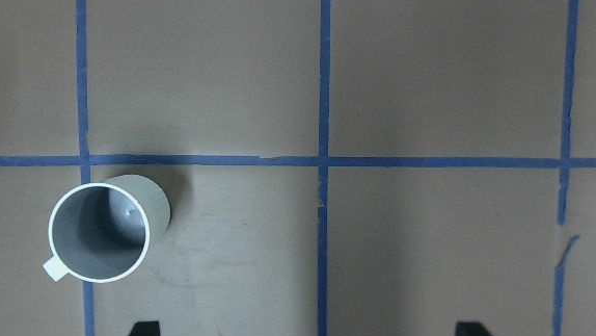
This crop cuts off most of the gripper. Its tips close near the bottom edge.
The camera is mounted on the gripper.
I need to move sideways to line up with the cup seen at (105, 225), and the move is 180 mm left.
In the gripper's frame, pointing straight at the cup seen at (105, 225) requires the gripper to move down.
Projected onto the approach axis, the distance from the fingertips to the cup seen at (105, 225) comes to 328 mm.
